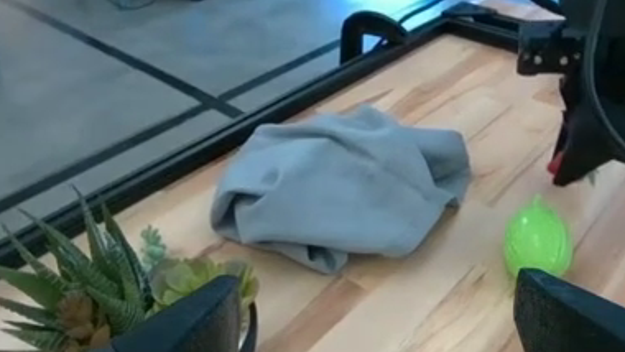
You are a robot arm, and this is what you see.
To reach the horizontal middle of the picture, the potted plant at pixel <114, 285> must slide right.
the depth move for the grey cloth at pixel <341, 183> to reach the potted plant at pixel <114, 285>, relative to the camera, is closer
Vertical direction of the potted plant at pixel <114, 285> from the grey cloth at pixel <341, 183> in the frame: down
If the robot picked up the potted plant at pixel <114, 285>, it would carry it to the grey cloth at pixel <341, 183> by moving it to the right in the frame.
